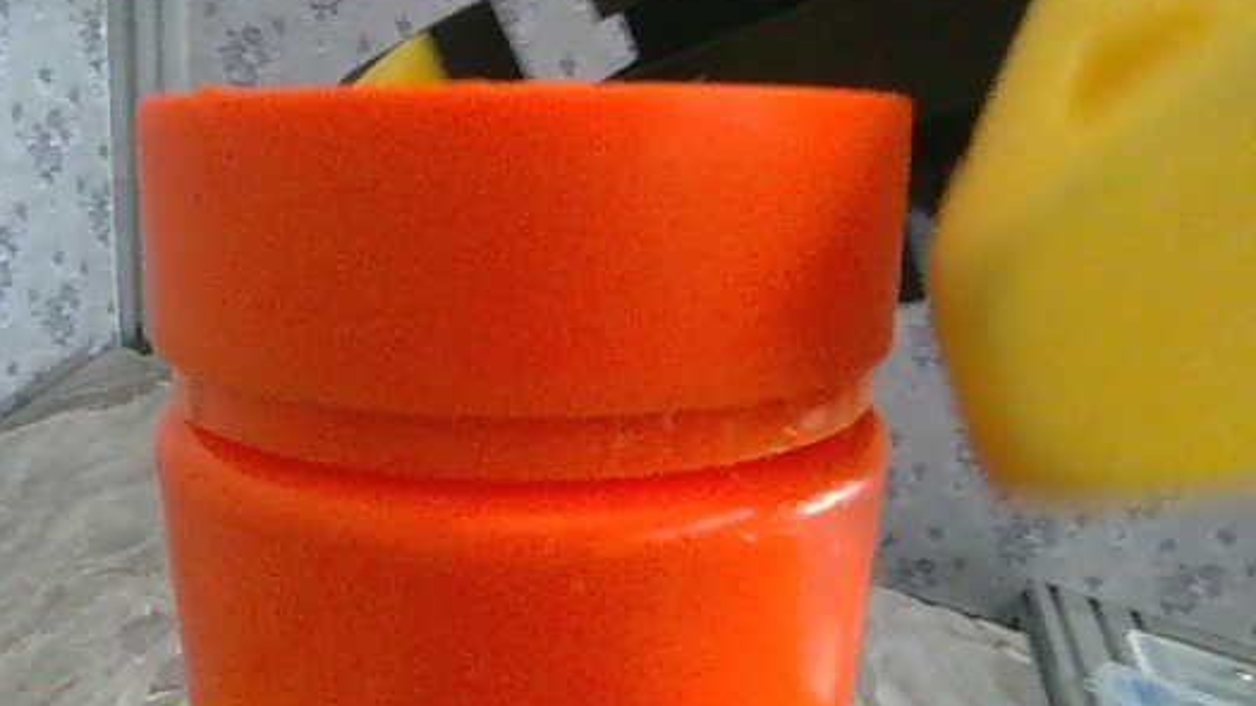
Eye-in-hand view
Prompt: Hey, how would you shift the orange cap seen at (460, 278) so it ends up where the orange bottle seen at (520, 441) is? Use the camera's left/right, up/down and forward/back. Report lengths in cm.
Response: 0.3 to the right, then 0.7 down, then 0.4 forward

Prompt: Please say whether the orange cap seen at (460, 278) is too wide for gripper fingers that open to 0.75 cm. (Y/N)
Response: Y

